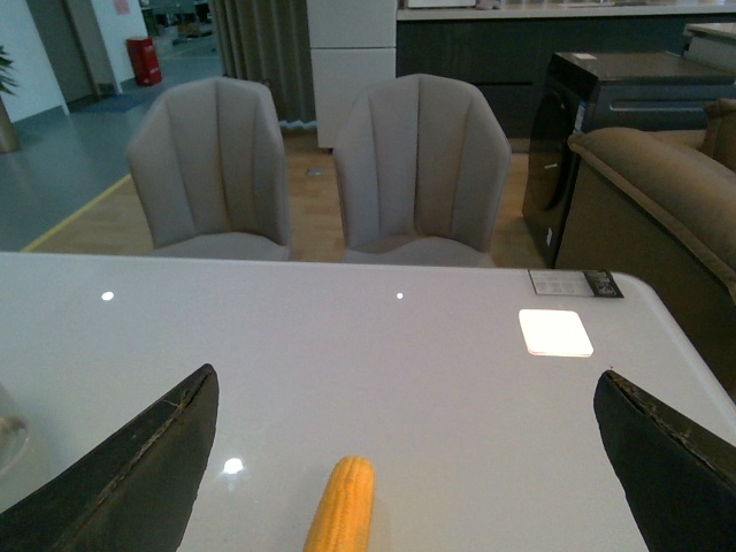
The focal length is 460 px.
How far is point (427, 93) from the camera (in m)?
1.147
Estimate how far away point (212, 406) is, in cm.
9.7
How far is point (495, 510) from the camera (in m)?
0.427
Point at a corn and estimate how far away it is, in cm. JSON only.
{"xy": [340, 523], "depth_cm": 35.8}
